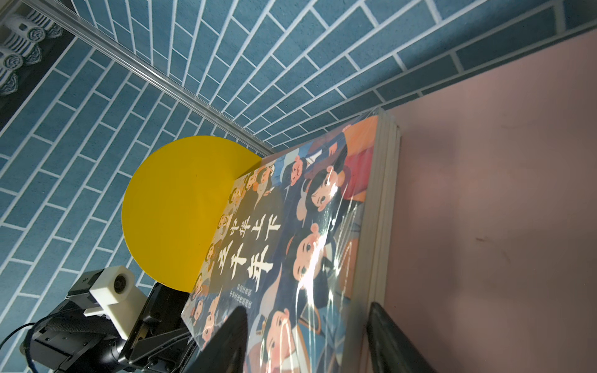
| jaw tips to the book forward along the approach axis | 3.7 cm |
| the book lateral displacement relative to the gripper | Left by 0.3 cm |
